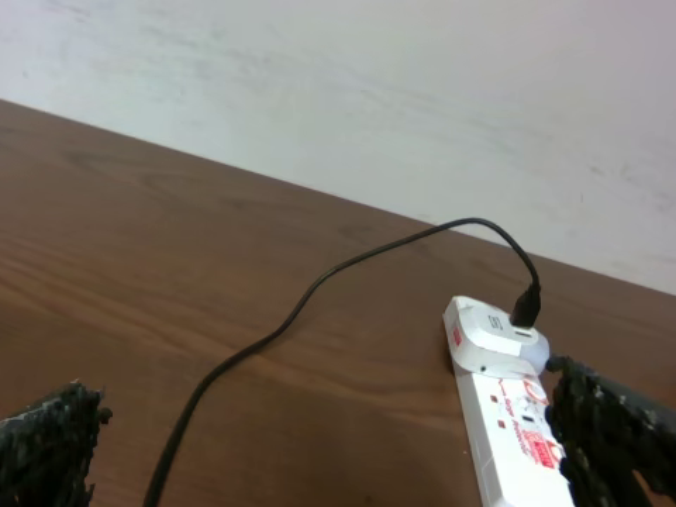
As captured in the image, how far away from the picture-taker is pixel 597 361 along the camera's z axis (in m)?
0.458

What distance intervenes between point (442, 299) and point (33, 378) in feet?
1.180

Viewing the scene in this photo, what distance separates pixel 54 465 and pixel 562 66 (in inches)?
23.53

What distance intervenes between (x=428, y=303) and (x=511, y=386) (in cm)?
13.4

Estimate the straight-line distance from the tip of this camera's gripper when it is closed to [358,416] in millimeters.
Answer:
234

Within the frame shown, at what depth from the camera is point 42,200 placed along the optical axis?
42.5 cm

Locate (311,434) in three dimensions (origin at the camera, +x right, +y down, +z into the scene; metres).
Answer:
(-0.017, 0.115, 0.291)

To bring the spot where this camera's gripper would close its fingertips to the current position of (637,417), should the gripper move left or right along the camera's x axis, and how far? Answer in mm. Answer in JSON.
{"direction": "right", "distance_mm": 53}

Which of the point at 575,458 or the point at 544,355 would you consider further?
the point at 544,355

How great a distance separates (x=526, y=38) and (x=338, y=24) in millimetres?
209

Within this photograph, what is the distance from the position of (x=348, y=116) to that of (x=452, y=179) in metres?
0.157

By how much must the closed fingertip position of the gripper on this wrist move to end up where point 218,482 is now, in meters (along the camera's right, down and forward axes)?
(-0.060, 0.092, 0.153)

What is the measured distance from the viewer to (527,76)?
53.5 centimetres

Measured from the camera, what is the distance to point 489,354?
33.6cm

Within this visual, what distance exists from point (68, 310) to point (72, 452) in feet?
0.907

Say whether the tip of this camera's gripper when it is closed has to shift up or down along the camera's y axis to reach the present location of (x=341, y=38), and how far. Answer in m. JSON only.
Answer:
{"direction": "up", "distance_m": 0.283}

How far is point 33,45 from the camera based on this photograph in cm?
55.7

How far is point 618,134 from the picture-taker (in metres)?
0.558

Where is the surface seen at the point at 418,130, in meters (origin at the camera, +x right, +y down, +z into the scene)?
(0.099, -0.153, 0.572)

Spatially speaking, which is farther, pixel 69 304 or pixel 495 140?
pixel 495 140

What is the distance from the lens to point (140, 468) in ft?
0.789

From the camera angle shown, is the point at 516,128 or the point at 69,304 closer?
the point at 69,304

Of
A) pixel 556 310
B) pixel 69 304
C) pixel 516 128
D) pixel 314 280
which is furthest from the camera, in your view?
pixel 516 128

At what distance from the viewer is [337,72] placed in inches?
21.50

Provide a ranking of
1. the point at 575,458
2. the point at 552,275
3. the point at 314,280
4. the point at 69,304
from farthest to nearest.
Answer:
the point at 552,275
the point at 314,280
the point at 69,304
the point at 575,458

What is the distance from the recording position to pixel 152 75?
56.3 centimetres

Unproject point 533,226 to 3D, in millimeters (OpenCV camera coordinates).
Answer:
(258, -37, 623)
